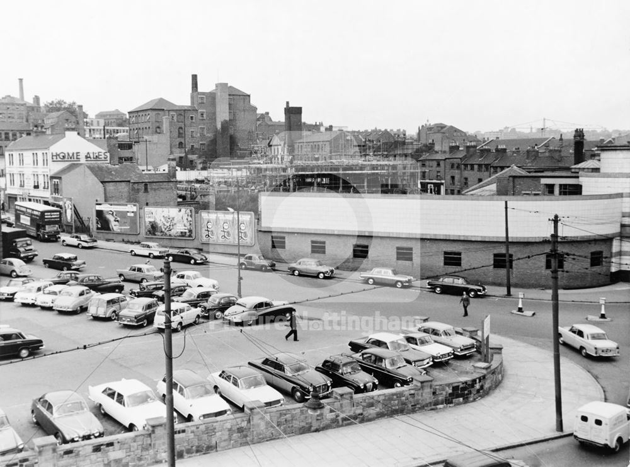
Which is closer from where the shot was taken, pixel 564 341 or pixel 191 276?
pixel 564 341

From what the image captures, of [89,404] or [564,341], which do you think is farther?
[564,341]

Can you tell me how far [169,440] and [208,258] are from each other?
34423mm

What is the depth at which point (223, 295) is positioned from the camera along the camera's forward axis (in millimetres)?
30344

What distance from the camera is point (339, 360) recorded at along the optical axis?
68.8ft

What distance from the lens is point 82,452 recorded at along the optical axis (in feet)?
46.4

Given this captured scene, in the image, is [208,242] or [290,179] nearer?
[208,242]

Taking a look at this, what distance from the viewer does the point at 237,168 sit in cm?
7431

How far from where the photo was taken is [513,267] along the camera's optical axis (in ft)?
126

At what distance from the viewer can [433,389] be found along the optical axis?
64.8ft

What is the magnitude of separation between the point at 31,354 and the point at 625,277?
36.4m

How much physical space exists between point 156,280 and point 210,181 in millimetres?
38223

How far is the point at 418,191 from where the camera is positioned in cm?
5572

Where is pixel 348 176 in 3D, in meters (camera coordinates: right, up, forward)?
(3.45, 5.91, 63.28)

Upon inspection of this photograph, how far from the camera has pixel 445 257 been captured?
40156 millimetres

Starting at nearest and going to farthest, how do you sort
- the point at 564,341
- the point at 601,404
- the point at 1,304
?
1. the point at 601,404
2. the point at 564,341
3. the point at 1,304

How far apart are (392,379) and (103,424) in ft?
30.9

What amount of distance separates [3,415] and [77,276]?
891 inches

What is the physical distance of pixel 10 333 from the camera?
23.6m

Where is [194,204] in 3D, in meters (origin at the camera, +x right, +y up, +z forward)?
(-12.56, 3.03, 63.56)

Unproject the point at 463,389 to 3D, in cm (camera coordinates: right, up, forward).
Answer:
(498, -523, 2039)

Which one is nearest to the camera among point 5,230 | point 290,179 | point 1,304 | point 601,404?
point 601,404

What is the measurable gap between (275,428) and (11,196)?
74.0m
